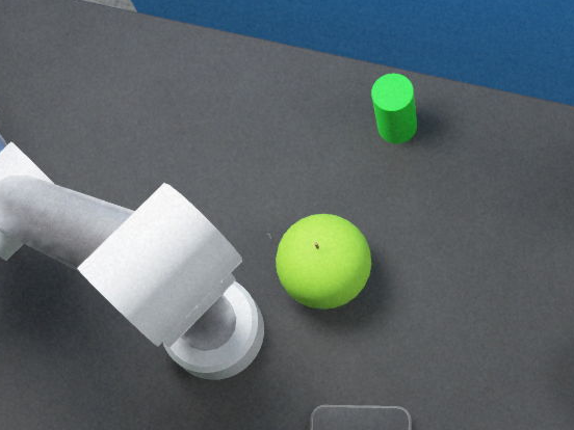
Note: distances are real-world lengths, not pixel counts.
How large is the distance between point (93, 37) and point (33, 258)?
0.706 feet

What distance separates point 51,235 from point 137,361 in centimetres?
23.9

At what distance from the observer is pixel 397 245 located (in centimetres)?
85.0

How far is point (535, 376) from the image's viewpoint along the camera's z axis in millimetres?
796

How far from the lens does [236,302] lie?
32.20 inches

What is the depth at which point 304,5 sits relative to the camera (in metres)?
1.422

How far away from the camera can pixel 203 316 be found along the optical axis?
735 millimetres

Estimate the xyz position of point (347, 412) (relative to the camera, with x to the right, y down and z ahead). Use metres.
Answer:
(0.047, 0.152, 0.801)

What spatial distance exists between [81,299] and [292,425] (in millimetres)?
210

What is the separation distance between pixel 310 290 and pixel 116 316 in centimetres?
17.9

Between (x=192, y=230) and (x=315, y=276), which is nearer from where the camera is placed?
(x=192, y=230)

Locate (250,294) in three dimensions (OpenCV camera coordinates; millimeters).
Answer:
(-30, 65, 856)

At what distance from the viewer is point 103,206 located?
616mm

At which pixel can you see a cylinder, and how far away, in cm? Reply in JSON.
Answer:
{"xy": [394, 108], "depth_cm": 82.2}

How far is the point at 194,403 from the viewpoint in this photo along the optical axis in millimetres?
831

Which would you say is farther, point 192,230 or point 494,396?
point 494,396

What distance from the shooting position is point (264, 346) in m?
0.838
